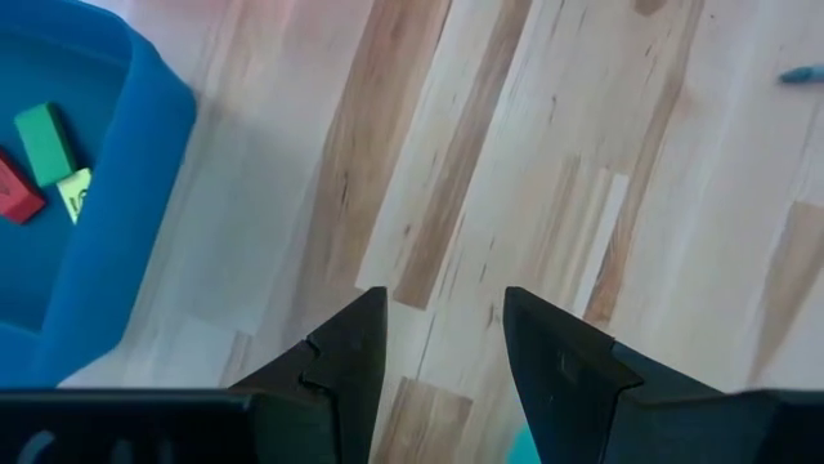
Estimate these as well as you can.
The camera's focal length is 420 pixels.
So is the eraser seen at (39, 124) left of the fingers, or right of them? left
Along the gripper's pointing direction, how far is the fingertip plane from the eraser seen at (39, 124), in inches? 5.7
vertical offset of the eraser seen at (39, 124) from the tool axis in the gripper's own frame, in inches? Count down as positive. -1.4
